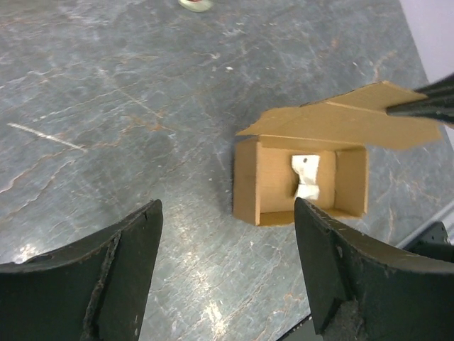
The small white paper slip seen at <305, 165> - right of the hand or not?
Yes

How far is the plain brown cardboard paper box seen at <333, 128> from the end of the gripper fingers, in cm?
18 centimeters

The small white paper slip seen at <305, 165> — depth, in cm?
39 centimeters

